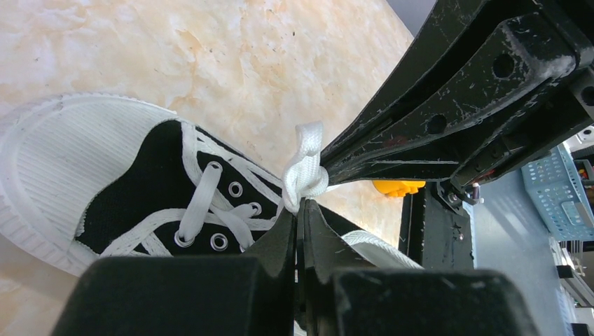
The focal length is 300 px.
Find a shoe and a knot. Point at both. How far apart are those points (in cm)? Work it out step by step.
Shoe: at (125, 185), depth ≈ 13.3 cm
Knot: at (306, 174), depth ≈ 14.1 cm
Difference across the image ≈ 8.0 cm
Depth difference = 14.1 − 13.3 = 0.8 cm
Distance = √(difference across the image² + depth difference²) = √(8.0² + 0.8²) = 8.0 cm
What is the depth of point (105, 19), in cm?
19.4
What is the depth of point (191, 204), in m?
0.139
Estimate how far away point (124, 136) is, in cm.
13.9
